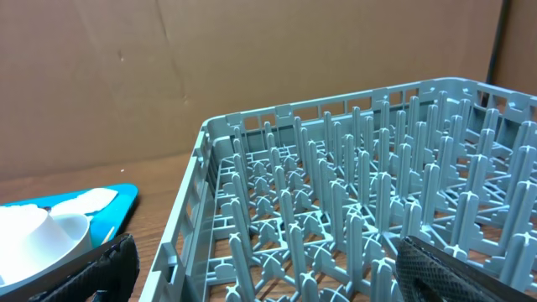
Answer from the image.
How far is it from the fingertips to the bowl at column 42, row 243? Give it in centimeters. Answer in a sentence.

I'd put it at 34.1 centimeters.

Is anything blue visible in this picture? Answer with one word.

Yes

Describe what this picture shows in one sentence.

An empty grey plastic rack with rows of upright pegs stands on a brown surface, next to a blue tray holding white items, with dark gripper tips at the bottom edge.

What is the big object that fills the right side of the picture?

It is a grey plastic dish rack with upright pegs.

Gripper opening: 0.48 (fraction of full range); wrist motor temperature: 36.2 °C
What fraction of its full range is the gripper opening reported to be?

The gripper opening is reported as 0.48 of its full range.

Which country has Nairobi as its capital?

Nairobi is the capital of Kenya.

